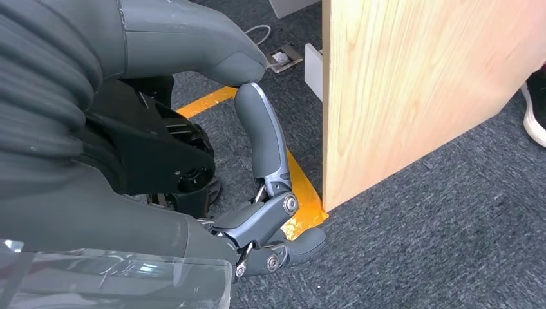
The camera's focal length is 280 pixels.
Relative to the camera, the point at (394,262) sits at a depth of sixty-nine centimetres.
The depth of the point at (194,102) is one hundred eight centimetres.
Along the viewing axis, the point at (180,169) lies beyond the point at (150,141) by six centimetres.
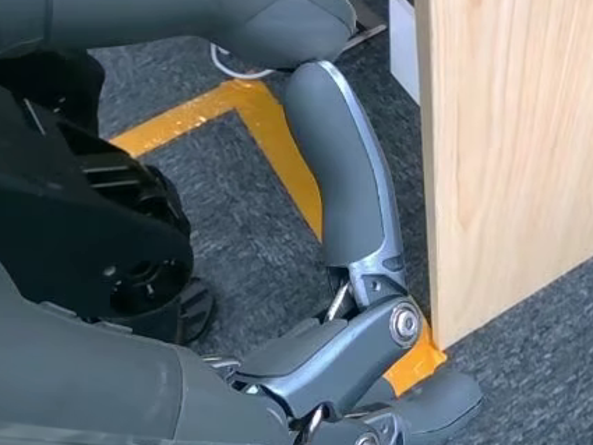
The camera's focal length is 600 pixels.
Relative to the camera, the point at (124,116) sits at a depth of one hundred thirteen centimetres.
The depth of the point at (546,20) is thirty-eight centimetres.
Along the viewing axis, the point at (567,183) lies beyond the point at (470,130) by fifteen centimetres.
